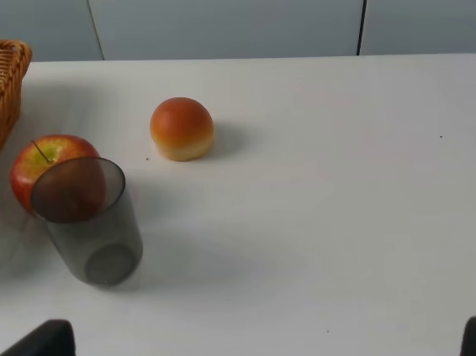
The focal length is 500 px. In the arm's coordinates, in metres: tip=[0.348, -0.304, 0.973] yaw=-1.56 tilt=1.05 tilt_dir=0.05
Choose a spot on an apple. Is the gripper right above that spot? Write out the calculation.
Apple: pixel (47, 153)
Where the gripper would land: below the image
Error right in the image ≈ -0.194 m
Error up in the image ≈ 0.262 m
Image right, in the arm's axes = (cos(yaw), sin(yaw)) = (cos(-1.56), sin(-1.56)) = (0.011, -1.000)
Image up, in the arm's axes = (-sin(yaw), cos(yaw)) = (1.000, 0.011)
Move = error right × image right + error up × image up = -0.194 × (0.011, -1.000) + 0.262 × (1.000, 0.011) = (0.260, 0.197) m
Goal = tip + move = (0.348, -0.304) + (0.260, 0.197) = (0.608, -0.107) m
Length of the move = √(0.260² + 0.197²) = 0.326 m
Lined up (within 0.02 m)? 0.326 ≥ 0.02, so no
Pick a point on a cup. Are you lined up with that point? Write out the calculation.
Cup: pixel (94, 222)
Where the gripper would land: below the image
Error right in the image ≈ -0.124 m
Error up in the image ≈ 0.162 m
Image right, in the arm's axes = (cos(yaw), sin(yaw)) = (cos(-1.56), sin(-1.56)) = (0.011, -1.000)
Image up, in the arm's axes = (-sin(yaw), cos(yaw)) = (1.000, 0.011)
Move = error right × image right + error up × image up = -0.124 × (0.011, -1.000) + 0.162 × (1.000, 0.011) = (0.161, 0.126) m
Goal = tip + move = (0.348, -0.304) + (0.161, 0.126) = (0.509, -0.178) m
Length of the move = √(0.161² + 0.126²) = 0.204 m
Lined up (within 0.02 m)? 0.204 ≥ 0.02, so no
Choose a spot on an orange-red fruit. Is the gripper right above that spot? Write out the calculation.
Orange-red fruit: pixel (181, 128)
Where the gripper would land: below the image
Error right in the image ≈ -0.086 m
Error up in the image ≈ 0.325 m
Image right, in the arm's axes = (cos(yaw), sin(yaw)) = (cos(-1.56), sin(-1.56)) = (0.011, -1.000)
Image up, in the arm's axes = (-sin(yaw), cos(yaw)) = (1.000, 0.011)
Move = error right × image right + error up × image up = -0.086 × (0.011, -1.000) + 0.325 × (1.000, 0.011) = (0.324, 0.090) m
Goal = tip + move = (0.348, -0.304) + (0.324, 0.090) = (0.672, -0.214) m
Length of the move = √(0.324² + 0.090²) = 0.336 m
Lined up (within 0.02 m)? 0.336 ≥ 0.02, so no
